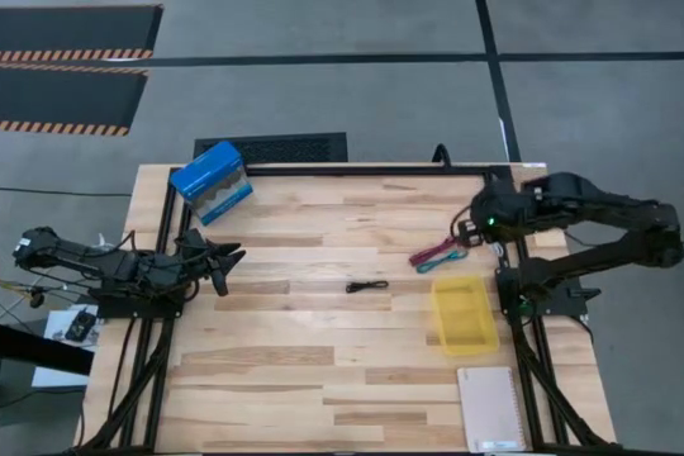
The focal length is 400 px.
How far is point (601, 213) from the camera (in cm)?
61.9
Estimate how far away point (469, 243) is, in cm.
75.4
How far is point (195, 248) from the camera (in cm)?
83.7
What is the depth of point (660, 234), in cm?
64.6
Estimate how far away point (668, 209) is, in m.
0.64
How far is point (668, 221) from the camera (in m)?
0.63
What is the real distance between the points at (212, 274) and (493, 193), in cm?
57.0
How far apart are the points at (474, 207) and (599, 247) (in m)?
0.31
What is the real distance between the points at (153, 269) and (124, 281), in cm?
9.4
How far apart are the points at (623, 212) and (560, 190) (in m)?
0.11
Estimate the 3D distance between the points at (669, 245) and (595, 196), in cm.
17.3
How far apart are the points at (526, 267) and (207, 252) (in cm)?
72.5
